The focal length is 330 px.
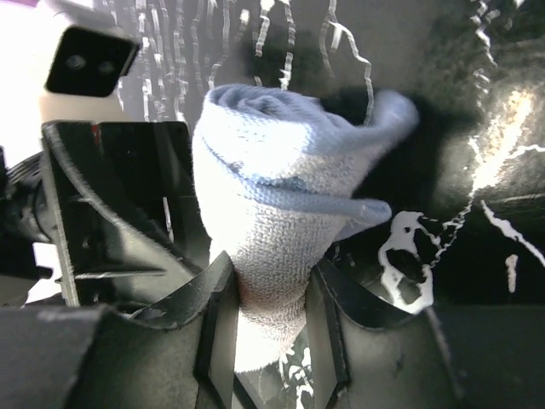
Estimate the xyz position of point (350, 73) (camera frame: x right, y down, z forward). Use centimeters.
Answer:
(2.9, -5.2, 12.8)

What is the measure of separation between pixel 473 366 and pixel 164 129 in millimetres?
205

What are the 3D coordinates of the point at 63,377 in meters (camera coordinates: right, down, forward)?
(-0.019, 0.016, 0.030)

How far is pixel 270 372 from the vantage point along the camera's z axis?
23.6cm

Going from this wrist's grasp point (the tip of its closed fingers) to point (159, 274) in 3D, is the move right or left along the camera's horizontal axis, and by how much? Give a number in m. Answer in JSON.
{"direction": "left", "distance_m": 0.055}

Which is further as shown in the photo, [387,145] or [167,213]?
[167,213]

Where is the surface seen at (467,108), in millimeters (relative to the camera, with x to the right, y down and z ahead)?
(56, -29, 96)

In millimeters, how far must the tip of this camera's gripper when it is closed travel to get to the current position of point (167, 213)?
87

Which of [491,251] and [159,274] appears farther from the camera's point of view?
[159,274]

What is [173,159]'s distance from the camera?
0.669ft

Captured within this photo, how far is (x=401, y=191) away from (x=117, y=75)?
0.567 ft

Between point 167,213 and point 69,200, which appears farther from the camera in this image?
point 167,213

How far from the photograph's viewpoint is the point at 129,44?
7.26 inches

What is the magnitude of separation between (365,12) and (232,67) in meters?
0.098

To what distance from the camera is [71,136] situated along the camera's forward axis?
156mm

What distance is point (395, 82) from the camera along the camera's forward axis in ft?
0.372

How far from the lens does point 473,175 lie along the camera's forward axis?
9.9 centimetres

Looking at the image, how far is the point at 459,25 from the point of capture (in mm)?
94

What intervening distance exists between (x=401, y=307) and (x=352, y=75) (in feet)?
0.302

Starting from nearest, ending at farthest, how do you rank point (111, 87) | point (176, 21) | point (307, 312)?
point (307, 312), point (111, 87), point (176, 21)

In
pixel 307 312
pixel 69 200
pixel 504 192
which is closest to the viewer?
pixel 504 192

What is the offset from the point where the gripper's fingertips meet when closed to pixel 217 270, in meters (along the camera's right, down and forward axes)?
(-0.017, 0.001, -0.040)

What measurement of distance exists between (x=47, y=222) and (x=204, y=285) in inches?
6.68

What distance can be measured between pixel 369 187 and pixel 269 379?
0.175 meters

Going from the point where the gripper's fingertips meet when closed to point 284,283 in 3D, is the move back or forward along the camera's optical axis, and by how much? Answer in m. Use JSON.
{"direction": "back", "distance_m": 0.030}

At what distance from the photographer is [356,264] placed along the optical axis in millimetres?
146

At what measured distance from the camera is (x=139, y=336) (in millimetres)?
43
